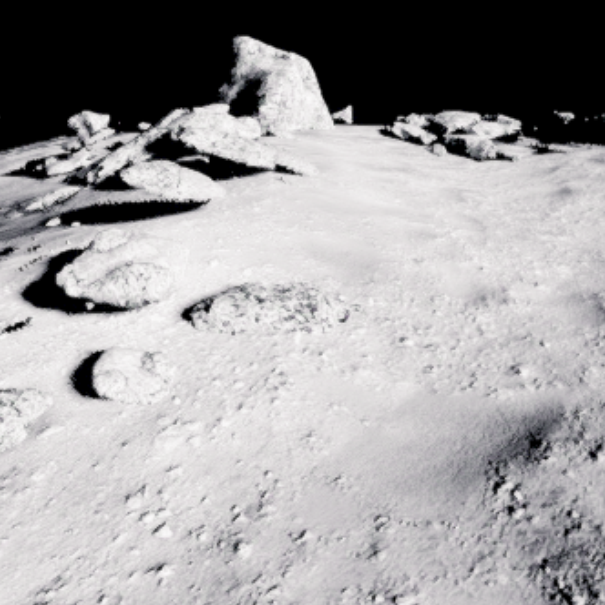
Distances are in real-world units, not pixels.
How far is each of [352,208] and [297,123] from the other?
732 cm

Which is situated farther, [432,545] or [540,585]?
[432,545]

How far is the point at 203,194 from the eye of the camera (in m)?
6.50

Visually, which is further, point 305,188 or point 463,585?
point 305,188

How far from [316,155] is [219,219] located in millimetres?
4725

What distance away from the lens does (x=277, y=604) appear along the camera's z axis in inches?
100

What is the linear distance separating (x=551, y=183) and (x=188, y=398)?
8948 millimetres

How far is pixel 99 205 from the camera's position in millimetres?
8021

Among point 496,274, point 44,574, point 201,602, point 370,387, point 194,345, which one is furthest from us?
point 496,274

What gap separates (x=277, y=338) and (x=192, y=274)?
1.31 metres

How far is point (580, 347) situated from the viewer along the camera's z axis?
4.55 meters

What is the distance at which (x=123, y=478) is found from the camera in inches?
133

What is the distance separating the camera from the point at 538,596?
2.38 m

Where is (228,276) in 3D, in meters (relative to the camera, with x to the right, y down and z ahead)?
(-0.65, -0.27, 5.29)

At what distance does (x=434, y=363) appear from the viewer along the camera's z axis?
448 centimetres

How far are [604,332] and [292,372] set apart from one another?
264cm

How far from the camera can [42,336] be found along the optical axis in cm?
456

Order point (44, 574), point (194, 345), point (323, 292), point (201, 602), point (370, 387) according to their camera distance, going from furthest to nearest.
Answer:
1. point (323, 292)
2. point (194, 345)
3. point (370, 387)
4. point (44, 574)
5. point (201, 602)

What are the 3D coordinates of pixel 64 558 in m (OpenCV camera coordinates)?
(-1.06, 1.11, 2.93)

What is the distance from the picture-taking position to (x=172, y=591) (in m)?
2.72

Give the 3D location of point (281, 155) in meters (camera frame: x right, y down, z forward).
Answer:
(-0.31, -2.23, 8.52)

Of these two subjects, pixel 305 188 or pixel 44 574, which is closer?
pixel 44 574

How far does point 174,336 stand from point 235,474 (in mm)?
1458
